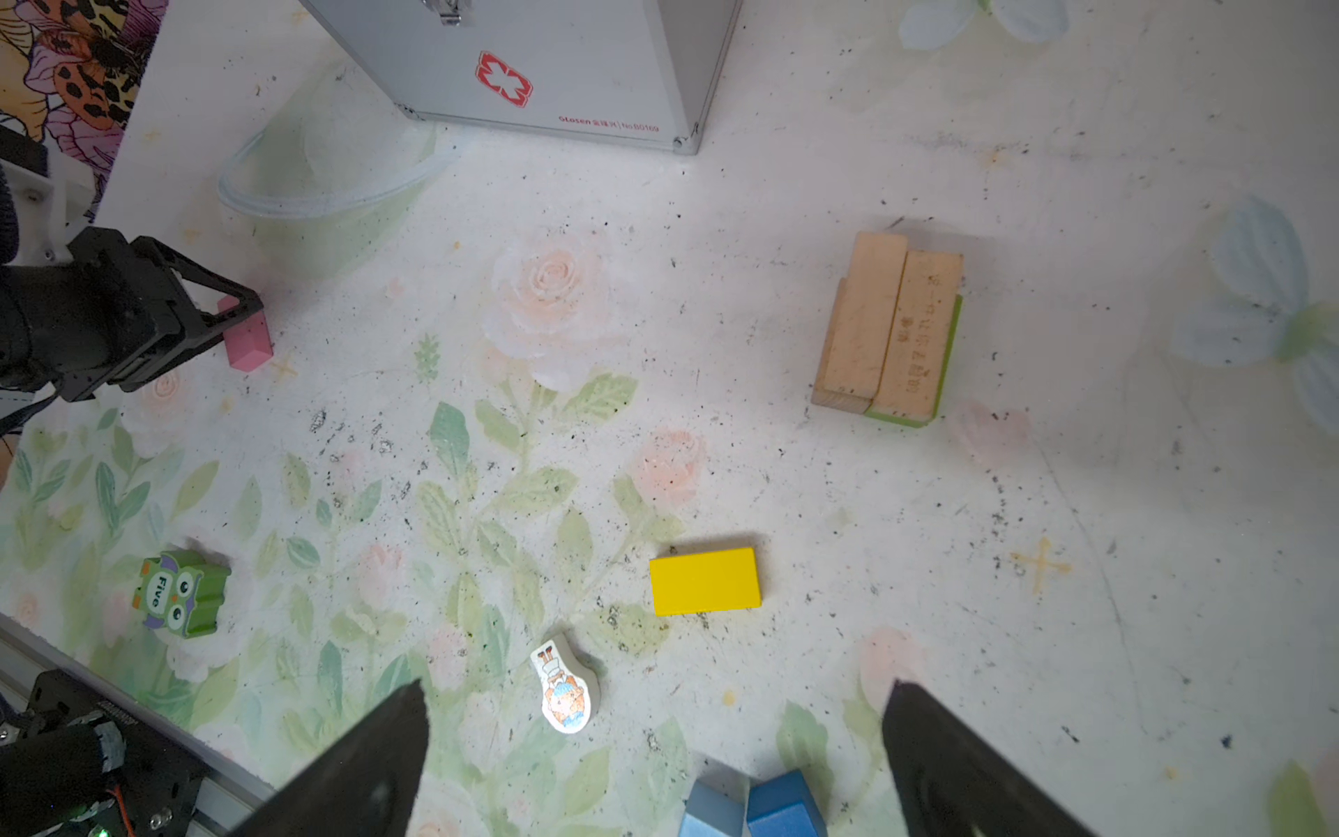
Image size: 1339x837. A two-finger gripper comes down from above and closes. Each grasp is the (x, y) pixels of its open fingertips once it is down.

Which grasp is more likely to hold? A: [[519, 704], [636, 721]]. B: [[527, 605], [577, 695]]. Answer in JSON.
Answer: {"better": "A", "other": "finger_hits_object"}

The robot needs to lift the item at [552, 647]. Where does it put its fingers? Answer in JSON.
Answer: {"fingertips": [[534, 744], [605, 628]]}

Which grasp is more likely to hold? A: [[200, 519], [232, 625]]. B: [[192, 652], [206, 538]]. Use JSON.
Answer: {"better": "B", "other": "slips"}

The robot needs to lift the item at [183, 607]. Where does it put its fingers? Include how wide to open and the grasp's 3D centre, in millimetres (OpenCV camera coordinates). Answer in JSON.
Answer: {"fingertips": [[175, 641], [200, 541]], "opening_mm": 74, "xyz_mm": [-375, 110, 374]}

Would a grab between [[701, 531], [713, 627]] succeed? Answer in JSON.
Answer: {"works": true}

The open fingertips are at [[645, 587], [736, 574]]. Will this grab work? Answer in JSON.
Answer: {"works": false, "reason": "finger_hits_object"}

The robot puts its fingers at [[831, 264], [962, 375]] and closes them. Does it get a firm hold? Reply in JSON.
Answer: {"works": true}

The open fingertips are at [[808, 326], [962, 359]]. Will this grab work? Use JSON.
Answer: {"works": true}

